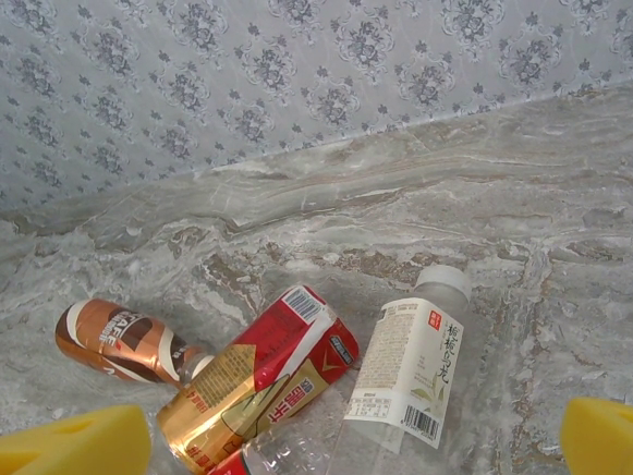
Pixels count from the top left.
Query: Is the ship-labelled bottle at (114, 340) located at a straight-line distance greater than 63 centimetres from the gripper's fingertips?
(1) No
(2) Yes
Result: (1)
Query: Can you tell me if the ship-labelled bottle is right or left of the white label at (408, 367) in this shot?
(1) left
(2) right
Result: (1)
Query: Would a 20 centimetres advance along the gripper axis move the fingertips beyond the level of the white label?
(1) No
(2) Yes
Result: (2)
